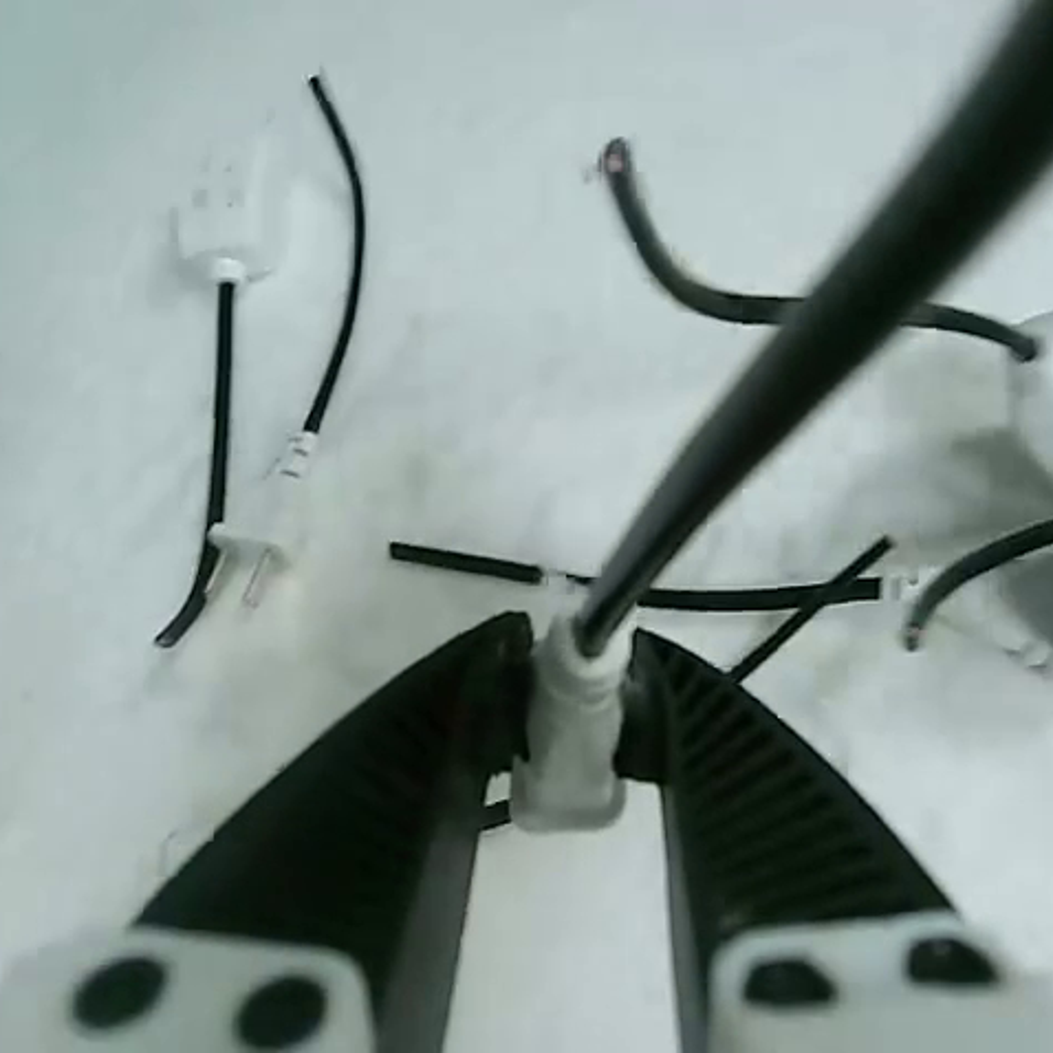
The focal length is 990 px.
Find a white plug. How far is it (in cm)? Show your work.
Location: (567, 756)
Edges: (527, 721), (619, 726)
Size in the image = √((619 − 527)² + (726 − 721)²) = 92 px
Real size ≈ 1.2 cm
Depth = focal length × real size / size in the image = 990 × 1.2 / 92 = 12.9 cm
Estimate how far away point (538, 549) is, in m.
0.266
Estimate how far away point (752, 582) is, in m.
0.252
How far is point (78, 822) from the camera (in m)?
0.255
